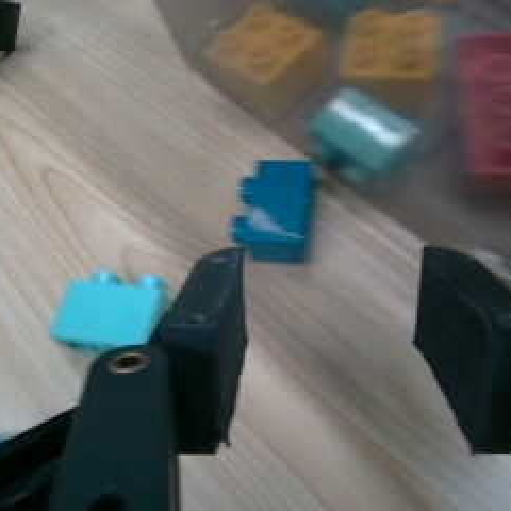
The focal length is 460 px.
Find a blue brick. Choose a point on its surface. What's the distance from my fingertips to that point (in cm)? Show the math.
Where the fingertips would meet: pixel (331, 282), depth: about 11.2 cm
Blue brick: pixel (269, 228), depth: about 14.4 cm
Ahead = object depth - fingertip depth = 14.4 - 11.2 = 3.2 cm
Right of the fingertips: about -1.7 cm
Down from the fingertips: about -1.5 cm
Total distance = sqrt(ahead^2 + right^2 + down^2) = sqrt(3.2^2 + (-1.7)^2 + (-1.5)^2) = 3.9 cm
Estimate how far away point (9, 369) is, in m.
0.149
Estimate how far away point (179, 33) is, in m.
0.219
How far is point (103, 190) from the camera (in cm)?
17.9
